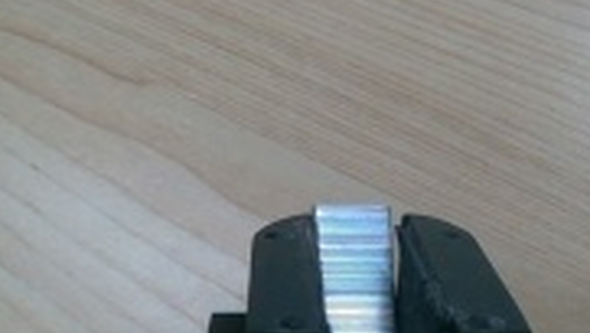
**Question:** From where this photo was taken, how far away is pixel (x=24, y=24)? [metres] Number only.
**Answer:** 0.197

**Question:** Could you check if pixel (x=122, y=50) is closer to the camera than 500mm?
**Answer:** Yes

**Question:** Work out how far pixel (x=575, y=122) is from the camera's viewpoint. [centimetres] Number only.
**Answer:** 17.3

